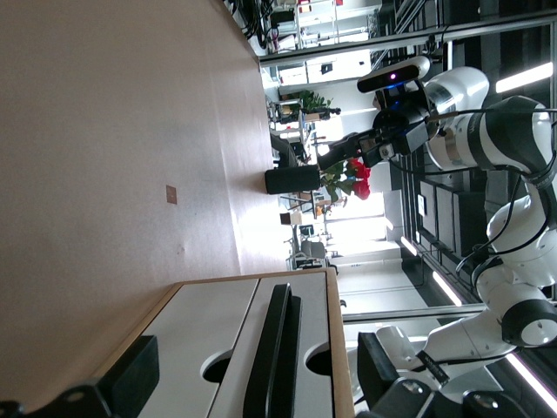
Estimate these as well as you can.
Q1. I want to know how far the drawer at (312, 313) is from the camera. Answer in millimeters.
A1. Looks like 323 millimeters.

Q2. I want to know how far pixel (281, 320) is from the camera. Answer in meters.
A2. Close to 0.274 meters.

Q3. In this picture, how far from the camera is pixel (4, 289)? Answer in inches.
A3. It's about 8.2 inches away.

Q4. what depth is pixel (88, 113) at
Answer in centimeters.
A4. About 30.5 centimeters.

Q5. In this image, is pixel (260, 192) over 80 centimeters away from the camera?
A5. yes

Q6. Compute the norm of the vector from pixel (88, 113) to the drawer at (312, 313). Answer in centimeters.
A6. 27.8 centimeters

